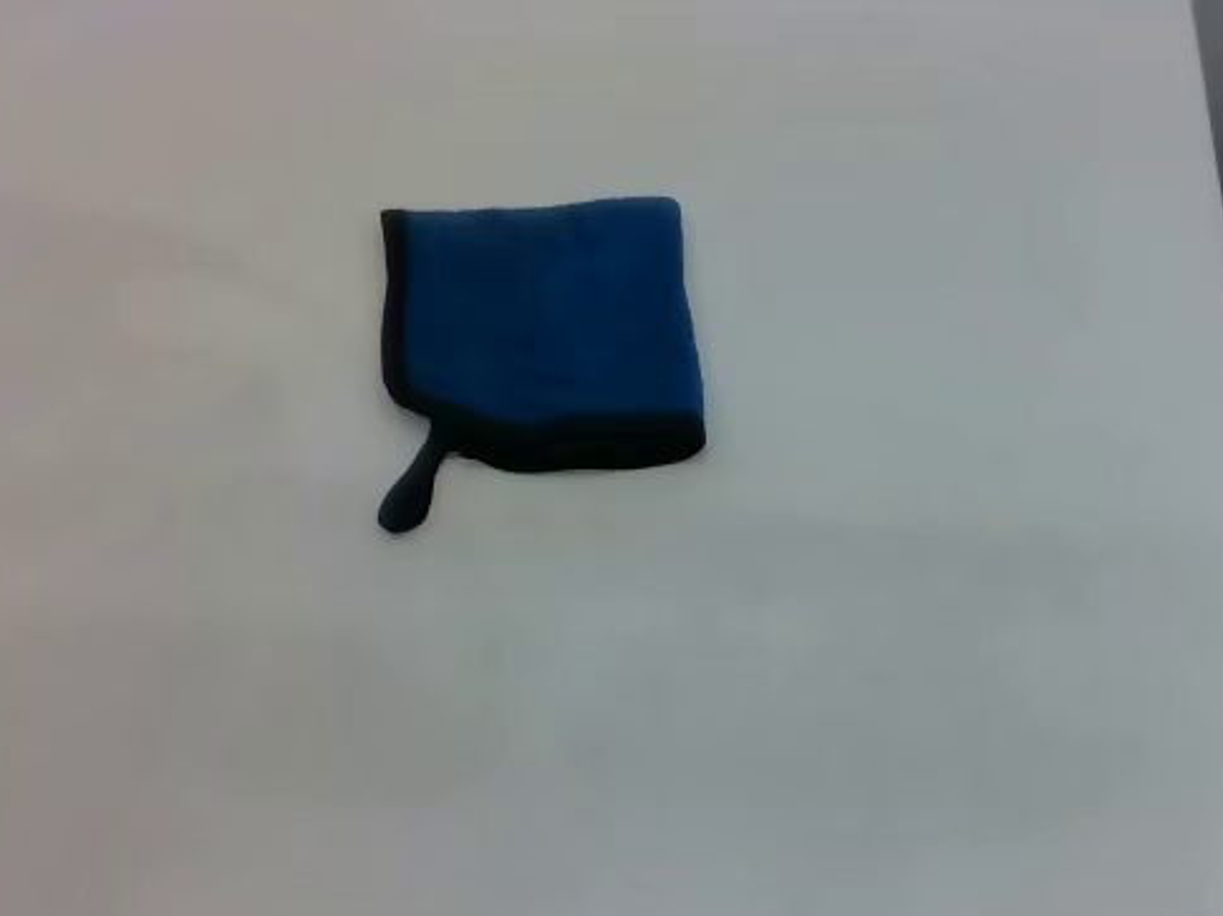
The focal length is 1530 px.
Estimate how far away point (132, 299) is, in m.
0.571
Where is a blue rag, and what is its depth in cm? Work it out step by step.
Position in the image: (538, 326)
Opposite edges: (384, 371), (696, 355)
Span in the image = √((696 - 384)² + (371 - 355)²) = 312 px
Physical span ≈ 11.3 cm
Distance from the camera = focal length · physical span / span in the image = 1530 · 11.3 / 312 = 55.4 cm
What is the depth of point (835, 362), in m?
0.576
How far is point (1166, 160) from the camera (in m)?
0.635
